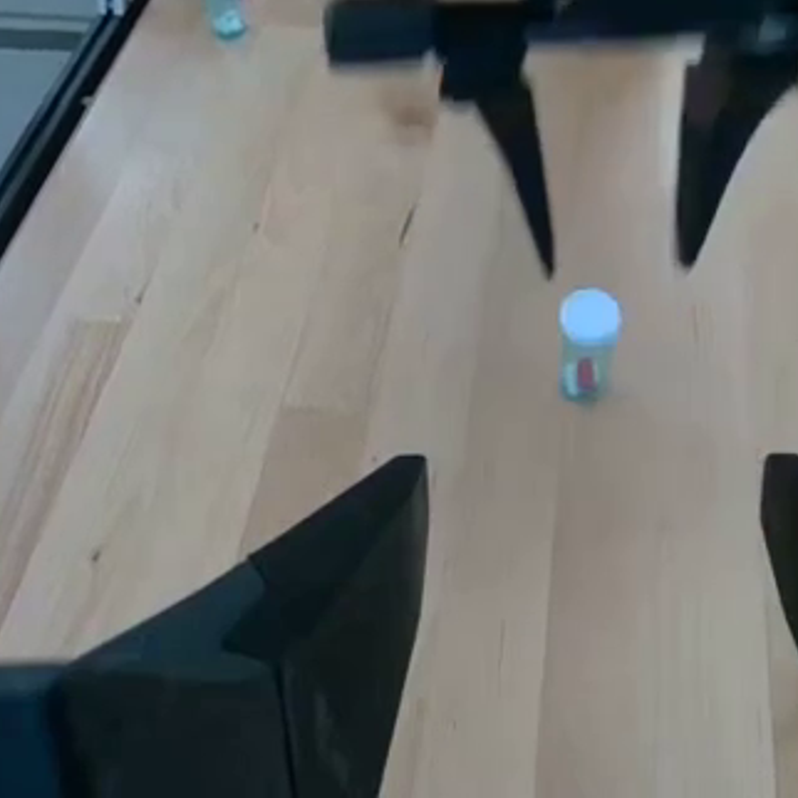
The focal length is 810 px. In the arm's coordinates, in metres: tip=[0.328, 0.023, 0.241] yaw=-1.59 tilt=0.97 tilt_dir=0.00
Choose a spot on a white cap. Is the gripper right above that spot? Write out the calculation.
White cap: pixel (593, 315)
Spot straight below the gripper: (555, 763)
Offset right in the picture ≈ 0.019 m
Offset up in the picture ≈ 0.170 m
Picture right, in the arm's axes = (cos(yaw), sin(yaw)) = (cos(-1.59), sin(-1.59)) = (-0.019, -1.000)
Picture up, in the arm's axes = (-sin(yaw), cos(yaw)) = (1.000, -0.019)
Move = offset right × picture right + offset up × picture up = 0.019 × (-0.019, -1.000) + 0.170 × (1.000, -0.019) = (0.170, -0.022) m
Target = tip + move = (0.328, 0.023) + (0.170, -0.022) = (0.498, 0.001) m
Distance to move = √(0.170² + (-0.022)²) = 0.171 m
Lined up (within 0.02 m)? 0.171 ≥ 0.02, so no
